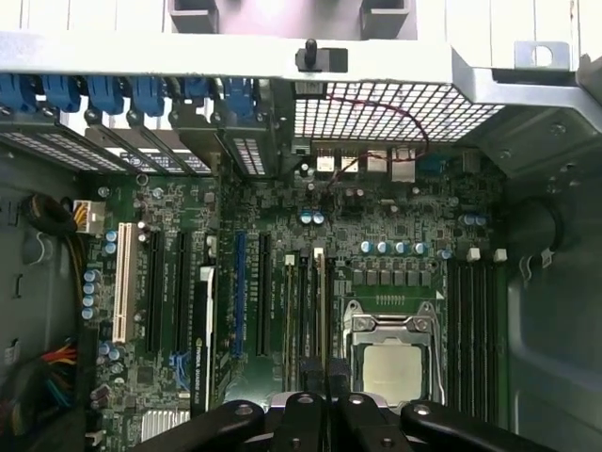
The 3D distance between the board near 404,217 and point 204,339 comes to 17 cm.
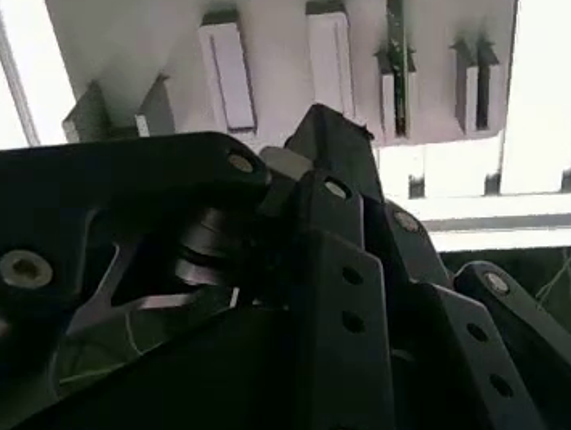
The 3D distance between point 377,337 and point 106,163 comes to 5 cm.
